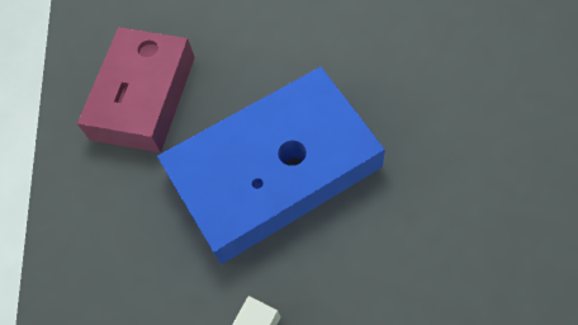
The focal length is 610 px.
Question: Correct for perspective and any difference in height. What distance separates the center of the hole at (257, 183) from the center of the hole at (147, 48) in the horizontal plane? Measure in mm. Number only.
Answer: 195

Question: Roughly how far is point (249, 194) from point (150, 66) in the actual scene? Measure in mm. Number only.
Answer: 179

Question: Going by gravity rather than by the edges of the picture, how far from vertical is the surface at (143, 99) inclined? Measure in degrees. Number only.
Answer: 90

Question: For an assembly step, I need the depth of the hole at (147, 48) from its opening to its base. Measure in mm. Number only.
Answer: 7

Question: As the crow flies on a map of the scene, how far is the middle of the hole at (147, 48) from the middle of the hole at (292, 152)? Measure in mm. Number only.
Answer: 194

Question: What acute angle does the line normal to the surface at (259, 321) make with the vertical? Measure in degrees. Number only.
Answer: 0

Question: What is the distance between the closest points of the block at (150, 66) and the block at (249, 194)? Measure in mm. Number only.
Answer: 23

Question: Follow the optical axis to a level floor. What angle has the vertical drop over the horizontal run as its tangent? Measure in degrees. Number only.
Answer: 64

